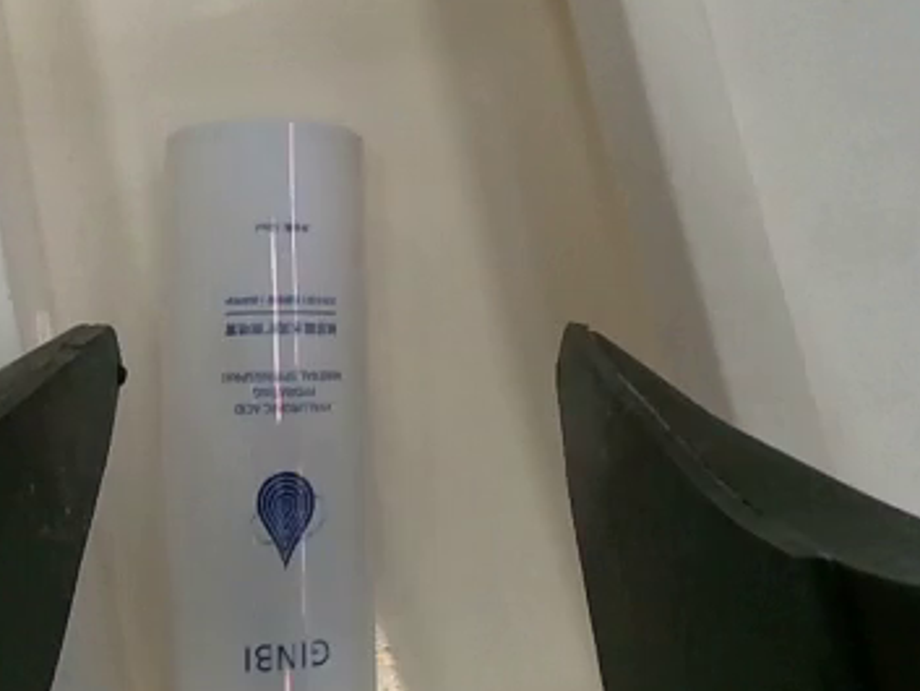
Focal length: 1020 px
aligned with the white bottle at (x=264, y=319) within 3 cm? No
